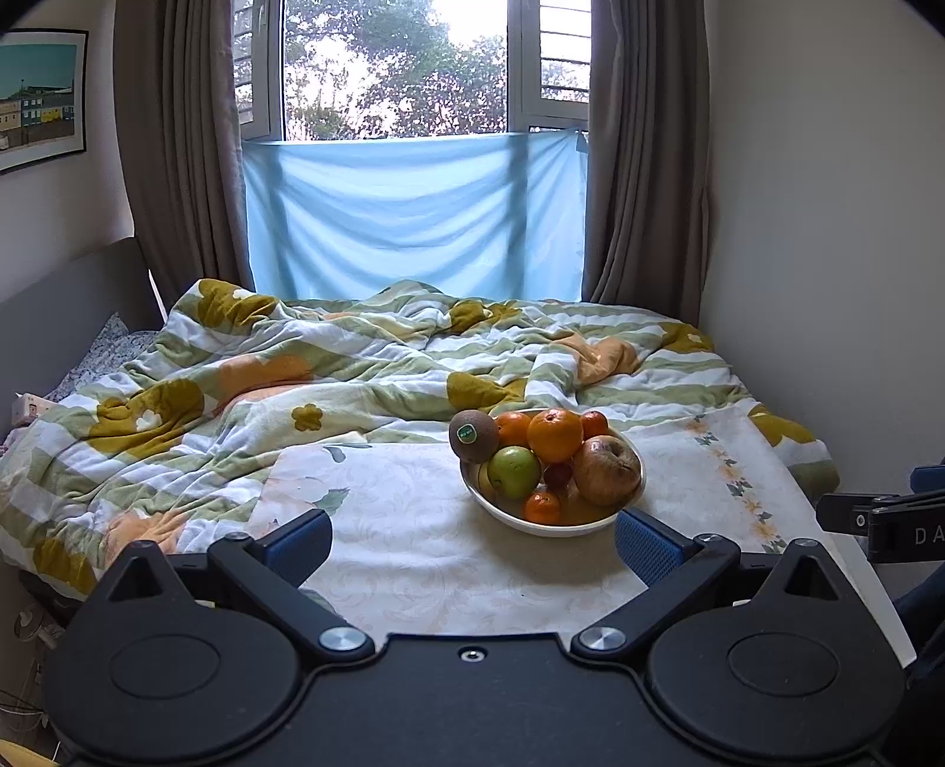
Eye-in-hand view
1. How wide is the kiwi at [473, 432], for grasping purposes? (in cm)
5.0
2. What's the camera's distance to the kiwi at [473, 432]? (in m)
0.431
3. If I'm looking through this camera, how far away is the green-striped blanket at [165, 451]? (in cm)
78.5
